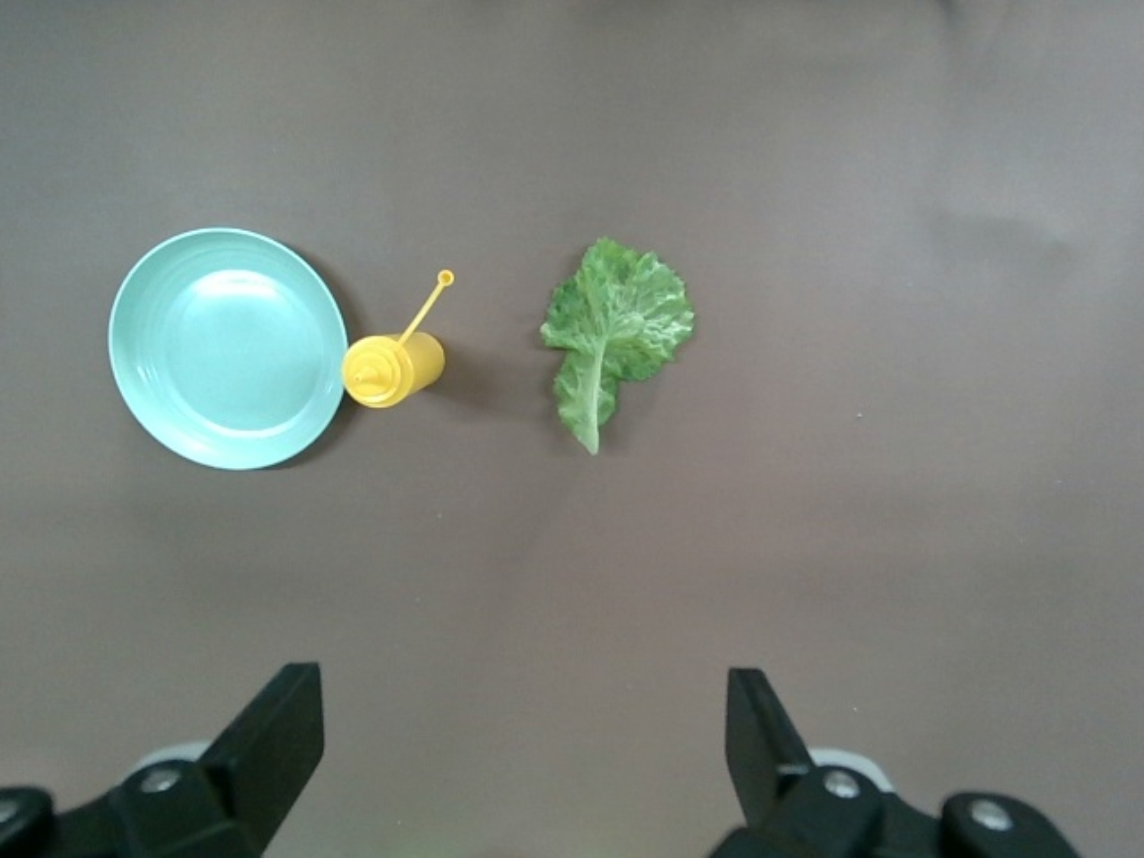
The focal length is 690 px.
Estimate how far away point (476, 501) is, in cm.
61.7
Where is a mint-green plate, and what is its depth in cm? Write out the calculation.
Position in the image: (227, 329)
Opposite edges: (227, 229), (227, 467)
Size in pixels = 467 − 229 = 238 px
Real size ≈ 19.8 cm
Depth = focal length × real size / size in pixels = 690 × 19.8 / 238 = 57.4 cm
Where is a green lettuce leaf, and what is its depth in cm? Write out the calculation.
Position in the image: (621, 317)
Opposite edges: (556, 395), (663, 265)
Size in pixels = √((663 − 556)² + (395 − 265)²) = 168 px
Real size ≈ 14.0 cm
Depth = focal length × real size / size in pixels = 690 × 14.0 / 168 = 57.5 cm
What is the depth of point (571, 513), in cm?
61.9
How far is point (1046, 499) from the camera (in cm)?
61.9
